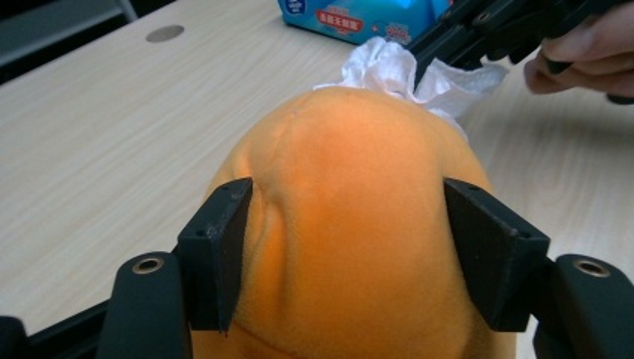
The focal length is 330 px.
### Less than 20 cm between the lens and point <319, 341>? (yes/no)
yes

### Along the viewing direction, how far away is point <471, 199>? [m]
0.080 m

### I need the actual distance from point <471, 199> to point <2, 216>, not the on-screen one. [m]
0.306 m

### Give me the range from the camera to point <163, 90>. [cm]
32.2 cm

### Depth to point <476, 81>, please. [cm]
14.7 cm

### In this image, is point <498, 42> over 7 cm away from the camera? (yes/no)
yes

